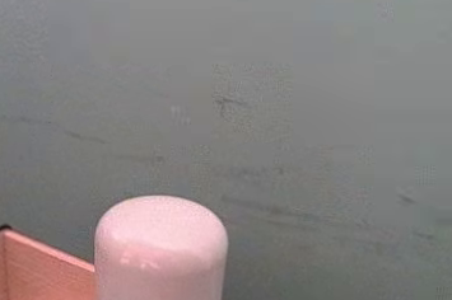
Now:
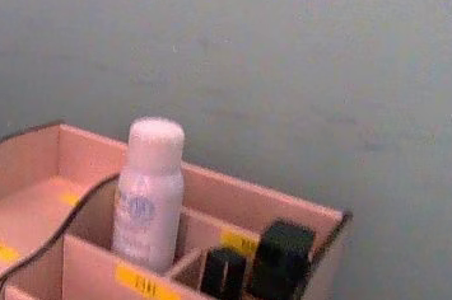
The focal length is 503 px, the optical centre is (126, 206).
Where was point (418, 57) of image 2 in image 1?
out of view
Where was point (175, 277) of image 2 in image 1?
out of view
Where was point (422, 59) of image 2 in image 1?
out of view
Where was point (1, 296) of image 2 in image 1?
out of view
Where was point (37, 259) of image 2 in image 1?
out of view
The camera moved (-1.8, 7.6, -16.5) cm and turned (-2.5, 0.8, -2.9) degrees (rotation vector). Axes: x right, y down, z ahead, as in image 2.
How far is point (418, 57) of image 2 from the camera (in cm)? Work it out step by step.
Match in image 1: out of view, so can't triangulate
Depth ≈ 36.2 cm
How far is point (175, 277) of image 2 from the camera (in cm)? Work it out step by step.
Match in image 1: out of view, so can't triangulate
Depth ≈ 33.7 cm
